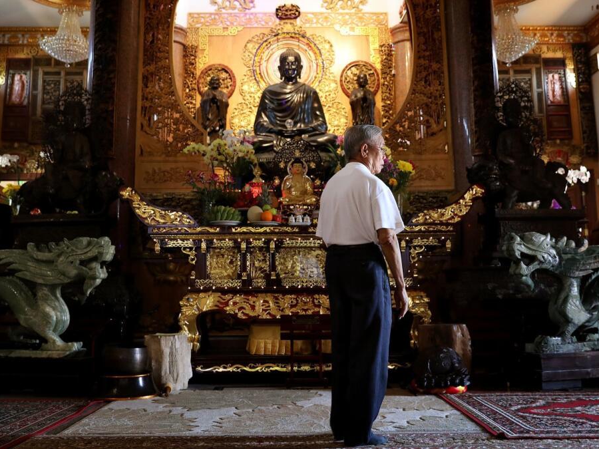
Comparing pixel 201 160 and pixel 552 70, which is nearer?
pixel 201 160

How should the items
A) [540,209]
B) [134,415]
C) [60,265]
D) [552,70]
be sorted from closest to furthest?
[134,415] → [60,265] → [540,209] → [552,70]

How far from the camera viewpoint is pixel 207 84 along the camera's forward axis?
29.6ft

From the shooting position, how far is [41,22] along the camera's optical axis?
948cm

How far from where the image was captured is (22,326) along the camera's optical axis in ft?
11.1

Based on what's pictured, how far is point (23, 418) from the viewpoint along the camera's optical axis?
2.51 m

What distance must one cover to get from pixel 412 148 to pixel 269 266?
219cm

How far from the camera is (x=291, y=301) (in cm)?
377

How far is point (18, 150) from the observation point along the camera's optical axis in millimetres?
9247

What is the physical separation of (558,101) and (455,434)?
342 inches

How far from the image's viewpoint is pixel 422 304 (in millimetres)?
3796

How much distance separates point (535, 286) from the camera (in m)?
3.94

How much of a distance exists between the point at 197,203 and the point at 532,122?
110 inches

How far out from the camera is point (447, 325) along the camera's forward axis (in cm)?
357

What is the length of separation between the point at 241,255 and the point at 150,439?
1.88m

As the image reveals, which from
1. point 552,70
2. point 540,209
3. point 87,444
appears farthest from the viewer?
point 552,70

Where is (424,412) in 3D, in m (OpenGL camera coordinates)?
(0.56, -0.84, -2.69)

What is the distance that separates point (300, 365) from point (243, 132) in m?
2.58

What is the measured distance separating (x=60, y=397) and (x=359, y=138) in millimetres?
2164

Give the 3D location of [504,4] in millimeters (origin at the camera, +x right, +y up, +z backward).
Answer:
(2561, 2741, -7531)

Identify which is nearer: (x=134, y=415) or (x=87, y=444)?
(x=87, y=444)

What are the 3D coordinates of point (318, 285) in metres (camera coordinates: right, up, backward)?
(0.12, -0.39, -3.83)

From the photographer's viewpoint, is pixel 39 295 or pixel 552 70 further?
pixel 552 70
